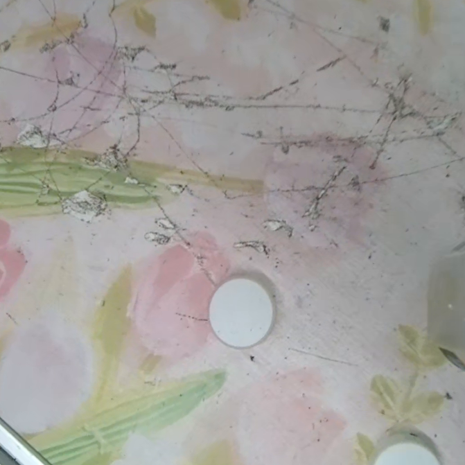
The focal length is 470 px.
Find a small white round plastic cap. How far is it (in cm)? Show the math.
Location: (244, 302)
Opposite edges: (208, 312), (274, 312)
Span in pixels = 274 - 208 = 66 px
True span ≈ 3.8 cm
Depth = focal length × true span / span in pixels = 470 × 3.8 / 66 = 27.1 cm
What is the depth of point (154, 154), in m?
0.285
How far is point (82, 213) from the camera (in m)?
0.286
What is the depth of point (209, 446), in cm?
27.5
